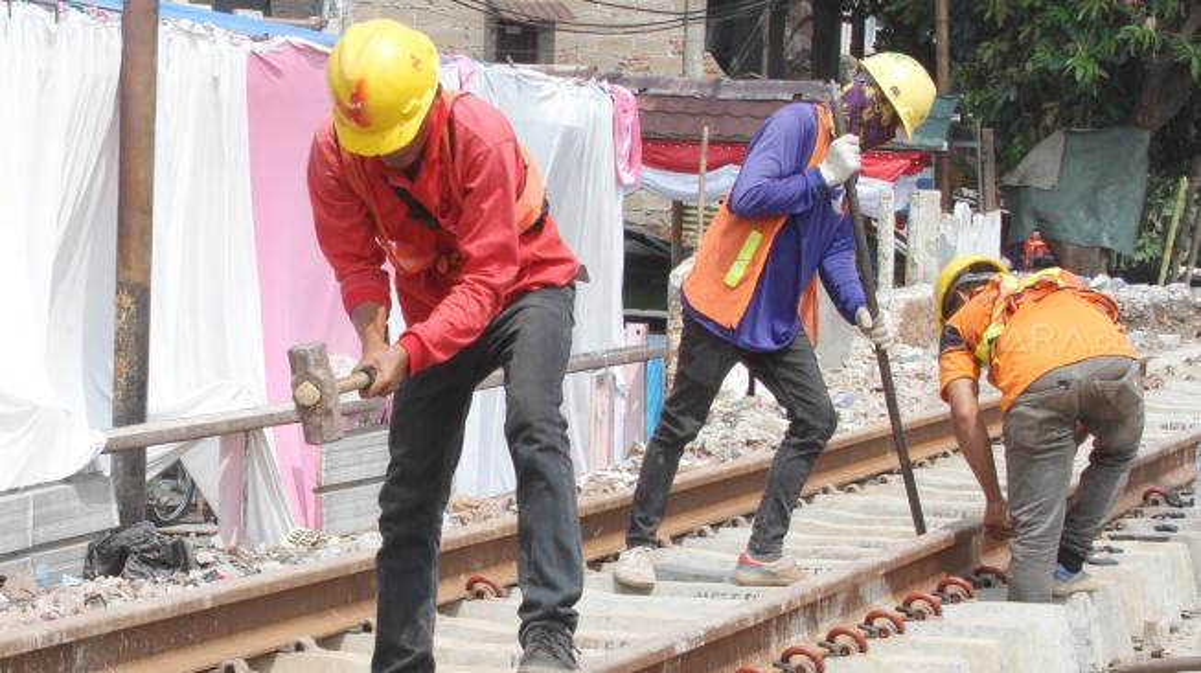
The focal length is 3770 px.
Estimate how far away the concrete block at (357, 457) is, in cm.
1868.6
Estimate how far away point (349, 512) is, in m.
18.644
